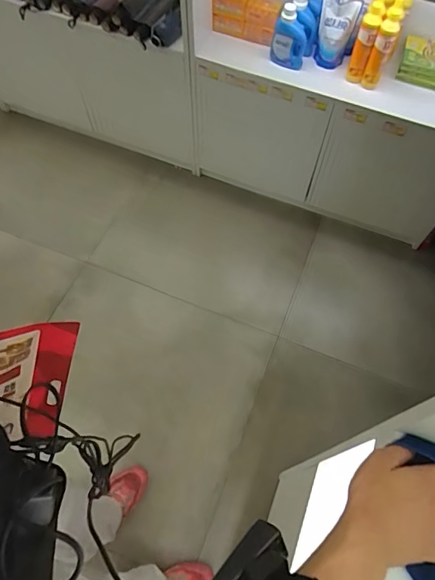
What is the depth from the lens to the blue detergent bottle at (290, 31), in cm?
130.7
